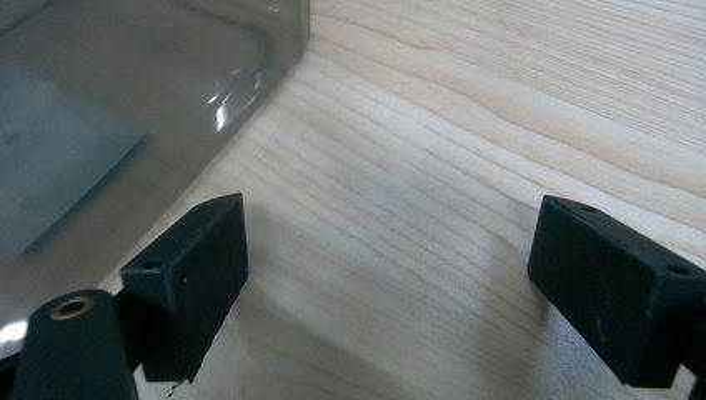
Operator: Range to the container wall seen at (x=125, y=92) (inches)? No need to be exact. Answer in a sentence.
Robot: That's 5 inches.
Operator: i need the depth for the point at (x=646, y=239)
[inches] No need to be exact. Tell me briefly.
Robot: Depth: 3 inches.
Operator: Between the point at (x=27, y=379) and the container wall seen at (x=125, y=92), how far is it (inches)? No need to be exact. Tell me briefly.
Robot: Estimated: 5 inches.
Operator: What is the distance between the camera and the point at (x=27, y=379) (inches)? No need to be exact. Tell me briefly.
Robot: About 2 inches from the camera.
